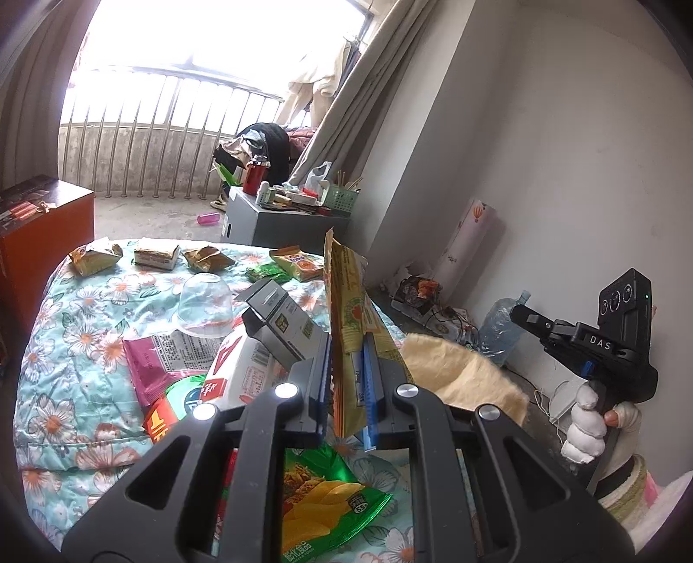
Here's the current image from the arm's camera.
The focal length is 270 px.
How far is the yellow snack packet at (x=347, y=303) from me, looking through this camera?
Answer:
Somewhere near 0.12 meters.
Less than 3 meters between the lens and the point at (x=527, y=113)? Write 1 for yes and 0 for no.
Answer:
1
